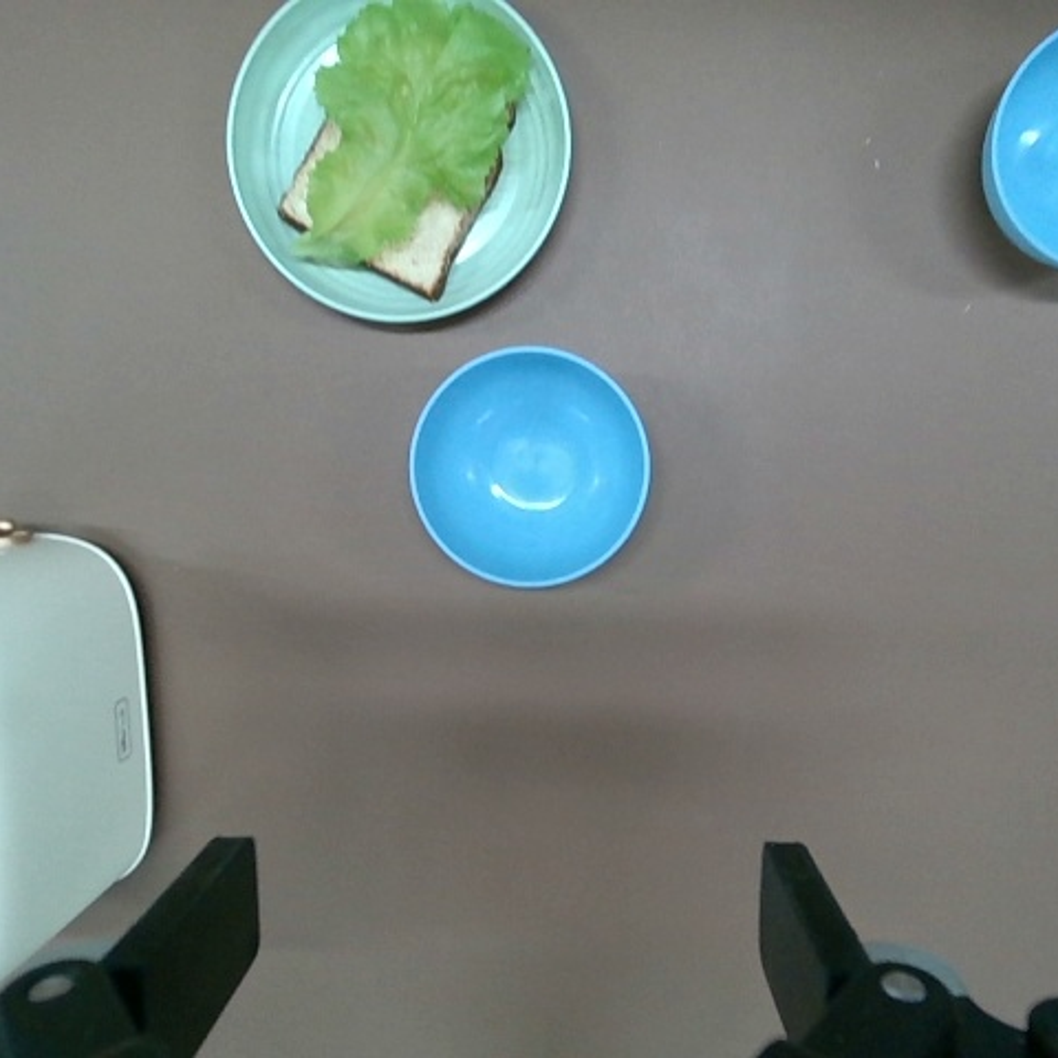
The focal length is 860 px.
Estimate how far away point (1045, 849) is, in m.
0.547
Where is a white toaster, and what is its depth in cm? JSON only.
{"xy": [3, 776], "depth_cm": 41.5}
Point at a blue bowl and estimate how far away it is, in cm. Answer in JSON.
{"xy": [527, 463], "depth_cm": 52.0}
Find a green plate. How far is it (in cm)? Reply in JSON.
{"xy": [274, 115], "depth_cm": 50.1}
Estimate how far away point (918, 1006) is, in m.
0.100
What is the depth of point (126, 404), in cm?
53.6
